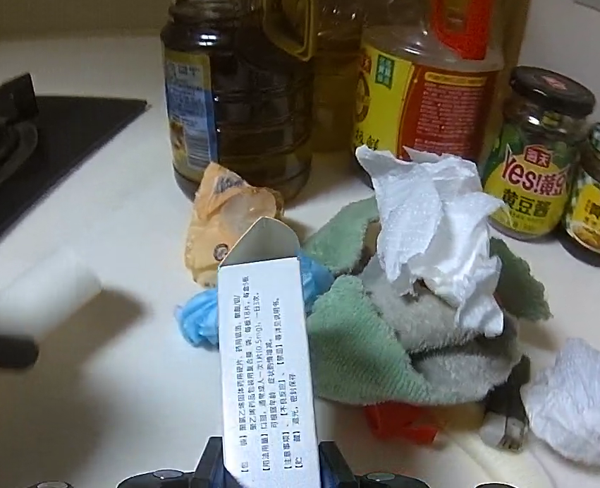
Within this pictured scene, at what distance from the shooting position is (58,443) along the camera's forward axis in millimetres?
232

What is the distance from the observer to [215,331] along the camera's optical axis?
0.268 m

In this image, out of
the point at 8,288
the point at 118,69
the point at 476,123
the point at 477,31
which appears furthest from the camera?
the point at 118,69

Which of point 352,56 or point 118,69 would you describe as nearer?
point 352,56

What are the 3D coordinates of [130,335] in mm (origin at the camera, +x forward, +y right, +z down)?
(293, -98, 52)

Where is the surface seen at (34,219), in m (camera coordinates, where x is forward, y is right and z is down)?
(0.384, -0.210, -0.025)

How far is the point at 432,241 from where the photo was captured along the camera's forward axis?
0.203 m

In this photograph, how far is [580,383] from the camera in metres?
0.222

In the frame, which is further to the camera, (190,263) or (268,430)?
(190,263)

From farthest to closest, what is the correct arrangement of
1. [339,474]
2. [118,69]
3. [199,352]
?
[118,69]
[199,352]
[339,474]

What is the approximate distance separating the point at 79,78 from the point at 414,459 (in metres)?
0.599

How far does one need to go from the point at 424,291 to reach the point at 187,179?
0.731 ft

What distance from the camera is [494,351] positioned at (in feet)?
0.692

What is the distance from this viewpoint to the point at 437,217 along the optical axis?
8.21 inches

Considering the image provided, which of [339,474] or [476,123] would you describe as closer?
[339,474]

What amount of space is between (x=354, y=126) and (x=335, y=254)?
0.145 meters

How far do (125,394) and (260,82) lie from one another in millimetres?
210

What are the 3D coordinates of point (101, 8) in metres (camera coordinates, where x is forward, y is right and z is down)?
(0.586, -0.241, -0.305)

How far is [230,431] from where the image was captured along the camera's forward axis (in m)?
0.113

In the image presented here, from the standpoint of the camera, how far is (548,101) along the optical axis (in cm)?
31.7

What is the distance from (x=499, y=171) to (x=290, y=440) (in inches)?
12.14

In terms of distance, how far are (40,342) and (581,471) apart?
315mm

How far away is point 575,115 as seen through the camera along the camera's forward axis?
316 mm
